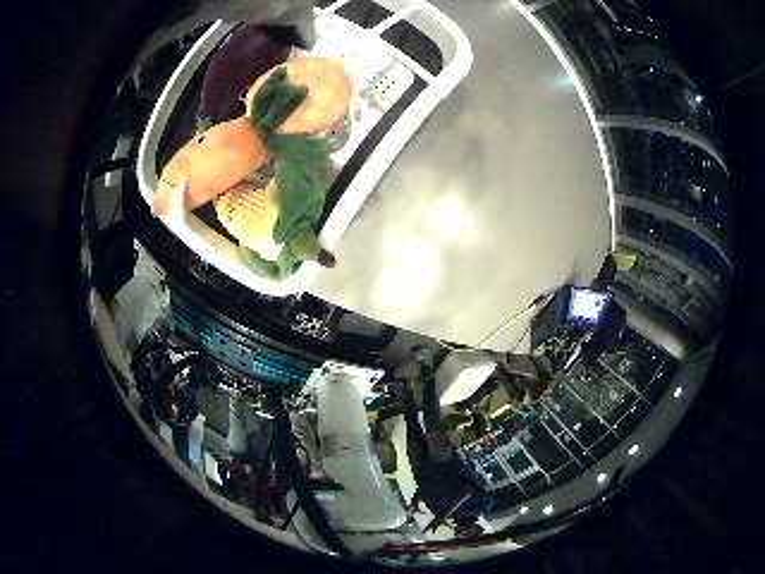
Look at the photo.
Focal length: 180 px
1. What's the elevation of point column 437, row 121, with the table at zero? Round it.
Approx. 0 centimetres.
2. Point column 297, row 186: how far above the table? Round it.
Approx. 13 centimetres.
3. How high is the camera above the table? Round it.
Approx. 29 centimetres.
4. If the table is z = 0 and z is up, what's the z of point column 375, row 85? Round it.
Approx. 7 centimetres.
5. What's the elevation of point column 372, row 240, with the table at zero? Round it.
Approx. 0 centimetres.
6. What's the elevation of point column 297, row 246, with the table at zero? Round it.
Approx. 14 centimetres.
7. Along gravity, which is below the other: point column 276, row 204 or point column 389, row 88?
Point column 389, row 88.
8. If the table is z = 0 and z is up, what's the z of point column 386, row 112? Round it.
Approx. 8 centimetres.
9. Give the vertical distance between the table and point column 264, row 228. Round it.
Approx. 14 centimetres.
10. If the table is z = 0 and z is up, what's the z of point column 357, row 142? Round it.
Approx. 8 centimetres.
